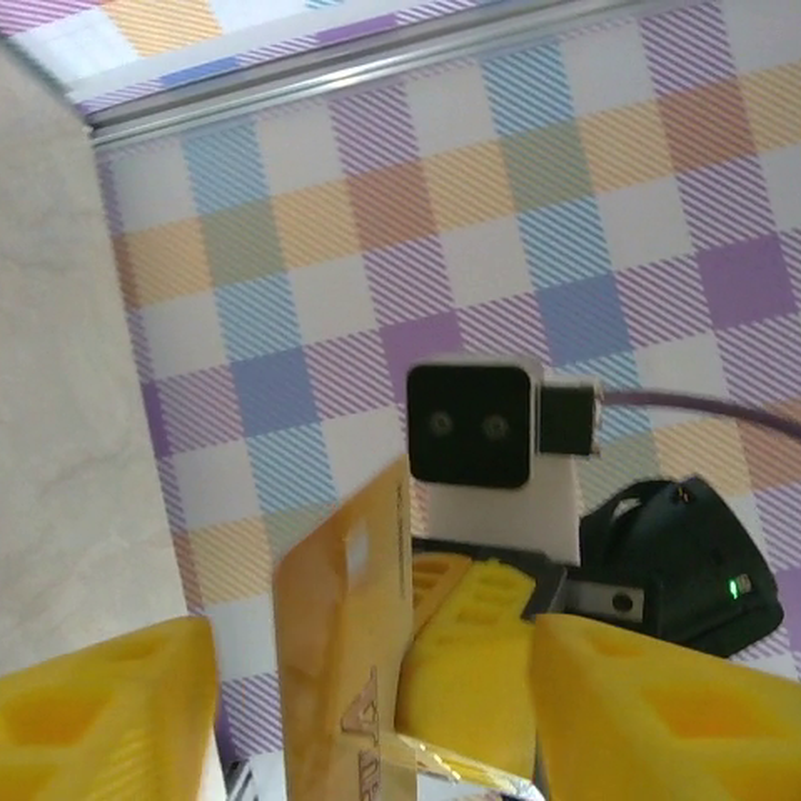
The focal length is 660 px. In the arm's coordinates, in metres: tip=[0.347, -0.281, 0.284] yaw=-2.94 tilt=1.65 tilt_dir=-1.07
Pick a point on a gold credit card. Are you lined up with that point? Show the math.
Gold credit card: pixel (334, 634)
Spot straight below the gripper: (304, 667)
Error right in the picture: about -0.001 m
Error up in the picture: about 0.007 m
Picture right, in the arm's axes = (cos(yaw), sin(yaw)) = (cos(-2.94), sin(-2.94)) = (-0.980, -0.200)
Picture up, in the arm's axes = (-sin(yaw), cos(yaw)) = (0.200, -0.980)
Move = error right * picture right + error up * picture up = -0.001 * (-0.980, -0.200) + 0.007 * (0.200, -0.980) = (0.002, -0.007) m
Goal = tip + move = (0.347, -0.281) + (0.002, -0.007) = (0.349, -0.288) m
Distance to move = sqrt(0.002^2 + (-0.007)^2) = 0.007 m
Lined up (within 0.02 m)? 0.007 < 0.02, so yes
